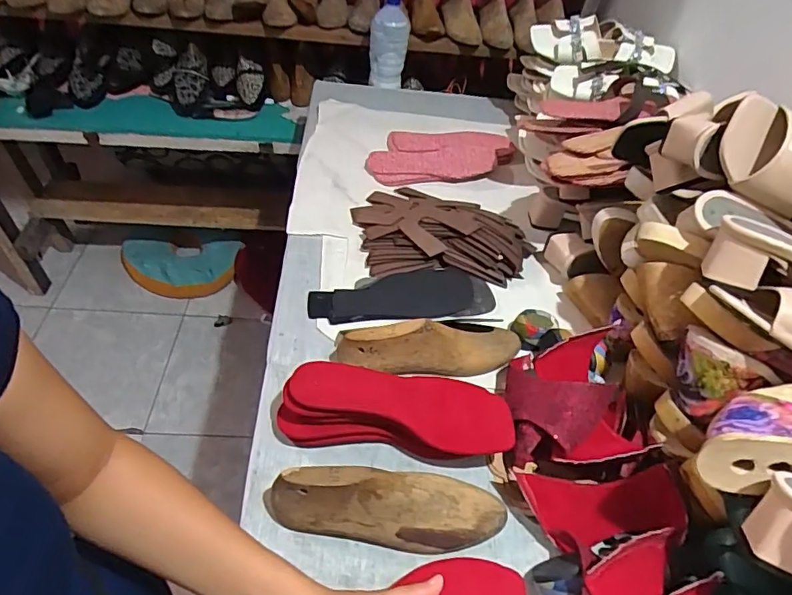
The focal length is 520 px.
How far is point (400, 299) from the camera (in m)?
0.74
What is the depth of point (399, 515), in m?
0.49
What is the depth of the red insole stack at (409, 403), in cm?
58.9
